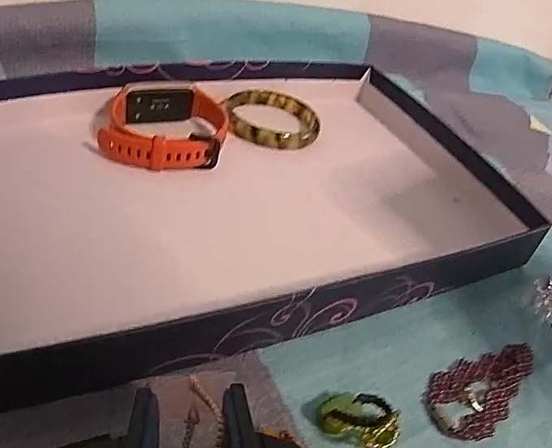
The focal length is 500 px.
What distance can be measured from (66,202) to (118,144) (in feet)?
0.142

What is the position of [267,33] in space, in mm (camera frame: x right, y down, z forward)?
(-2, -161, 405)

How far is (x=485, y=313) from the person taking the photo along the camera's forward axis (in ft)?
0.776

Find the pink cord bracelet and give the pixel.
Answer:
[205, 442]

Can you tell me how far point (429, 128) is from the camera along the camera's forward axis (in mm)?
334

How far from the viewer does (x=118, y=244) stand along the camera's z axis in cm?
20.8

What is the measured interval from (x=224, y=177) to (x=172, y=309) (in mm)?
93

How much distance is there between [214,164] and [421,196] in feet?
0.417

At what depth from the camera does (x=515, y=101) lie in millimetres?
517

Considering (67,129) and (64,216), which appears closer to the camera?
(64,216)

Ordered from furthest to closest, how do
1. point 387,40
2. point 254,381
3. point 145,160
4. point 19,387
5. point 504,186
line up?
point 387,40 > point 504,186 > point 145,160 > point 254,381 > point 19,387

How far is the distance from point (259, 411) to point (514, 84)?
59.6 centimetres

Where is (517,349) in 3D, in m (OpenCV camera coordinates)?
(0.120, 0.057, 0.220)

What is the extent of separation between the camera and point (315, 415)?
0.171m

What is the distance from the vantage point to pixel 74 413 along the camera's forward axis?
0.481 feet

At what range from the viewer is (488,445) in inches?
6.99

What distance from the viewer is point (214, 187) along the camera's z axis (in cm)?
25.4

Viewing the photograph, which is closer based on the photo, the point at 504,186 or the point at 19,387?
the point at 19,387
